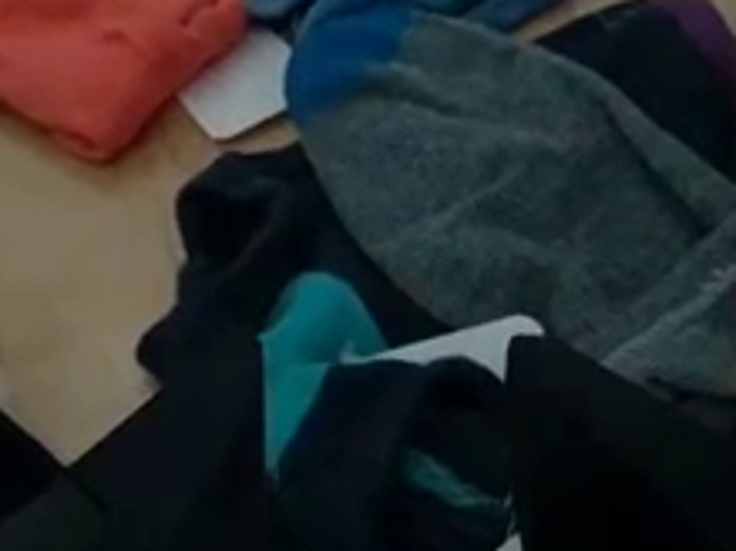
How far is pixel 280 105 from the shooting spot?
0.963ft

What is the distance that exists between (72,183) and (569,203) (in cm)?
13.1

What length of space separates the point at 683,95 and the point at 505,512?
0.125m

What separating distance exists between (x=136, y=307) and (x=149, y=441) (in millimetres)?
181

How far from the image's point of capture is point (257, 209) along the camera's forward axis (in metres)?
0.251

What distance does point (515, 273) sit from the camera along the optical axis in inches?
9.02

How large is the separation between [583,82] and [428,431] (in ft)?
0.336

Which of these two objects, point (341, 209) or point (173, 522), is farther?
point (341, 209)

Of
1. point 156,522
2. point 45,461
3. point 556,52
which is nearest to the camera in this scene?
point 156,522

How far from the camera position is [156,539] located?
6.6cm

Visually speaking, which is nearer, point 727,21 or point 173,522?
point 173,522

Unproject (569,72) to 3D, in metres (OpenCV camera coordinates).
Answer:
(0.047, -0.048, 0.259)

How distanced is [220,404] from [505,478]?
113 millimetres

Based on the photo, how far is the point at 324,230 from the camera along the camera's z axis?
0.825ft

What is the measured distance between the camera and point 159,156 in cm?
28.9

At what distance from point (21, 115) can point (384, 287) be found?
125 millimetres

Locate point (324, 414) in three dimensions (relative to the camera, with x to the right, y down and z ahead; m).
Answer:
(-0.008, 0.025, 0.200)

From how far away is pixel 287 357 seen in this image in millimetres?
225

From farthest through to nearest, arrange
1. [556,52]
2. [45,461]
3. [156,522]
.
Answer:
[556,52], [45,461], [156,522]

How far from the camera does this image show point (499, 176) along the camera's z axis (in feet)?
0.800

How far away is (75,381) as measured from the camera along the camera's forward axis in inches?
9.61

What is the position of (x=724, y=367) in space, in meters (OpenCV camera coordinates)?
(0.065, 0.017, 0.210)
